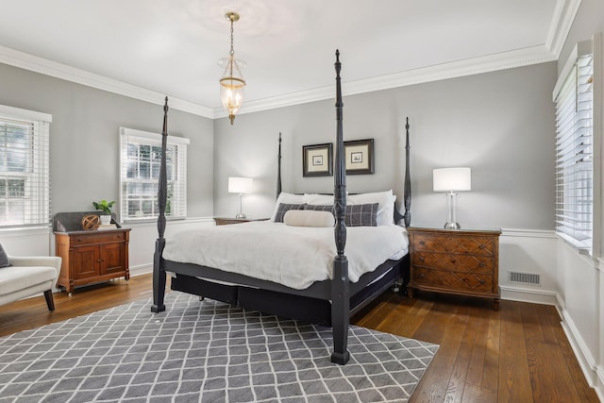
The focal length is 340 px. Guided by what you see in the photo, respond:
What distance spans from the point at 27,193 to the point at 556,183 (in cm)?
579

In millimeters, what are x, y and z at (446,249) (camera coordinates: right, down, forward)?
(1549, 515, 3582)

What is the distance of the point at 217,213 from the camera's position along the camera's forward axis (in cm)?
609

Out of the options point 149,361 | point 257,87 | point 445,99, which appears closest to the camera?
point 149,361

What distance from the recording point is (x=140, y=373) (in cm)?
213

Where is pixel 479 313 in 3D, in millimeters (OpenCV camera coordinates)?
(1745, 1102, 3287)

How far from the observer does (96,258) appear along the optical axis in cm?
414

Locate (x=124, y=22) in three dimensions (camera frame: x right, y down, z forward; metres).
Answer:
(-1.61, -1.63, 3.04)

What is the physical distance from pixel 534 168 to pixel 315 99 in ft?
9.68

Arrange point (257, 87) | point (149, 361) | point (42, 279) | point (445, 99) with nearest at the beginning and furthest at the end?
1. point (149, 361)
2. point (42, 279)
3. point (445, 99)
4. point (257, 87)

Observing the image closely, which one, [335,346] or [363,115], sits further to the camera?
[363,115]

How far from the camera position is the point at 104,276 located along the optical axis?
4.21 metres

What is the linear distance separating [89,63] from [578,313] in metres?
5.43

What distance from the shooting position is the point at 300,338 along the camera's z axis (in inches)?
105

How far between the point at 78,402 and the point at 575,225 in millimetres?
3558

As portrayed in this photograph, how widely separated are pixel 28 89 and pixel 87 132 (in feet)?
2.40

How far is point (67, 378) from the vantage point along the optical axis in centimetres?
206

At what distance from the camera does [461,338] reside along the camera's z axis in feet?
8.86

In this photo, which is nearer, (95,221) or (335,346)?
(335,346)

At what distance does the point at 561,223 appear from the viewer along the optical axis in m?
3.16

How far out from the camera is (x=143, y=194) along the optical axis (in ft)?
16.5

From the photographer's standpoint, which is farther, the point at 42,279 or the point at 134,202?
the point at 134,202

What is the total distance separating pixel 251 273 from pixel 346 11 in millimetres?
2345
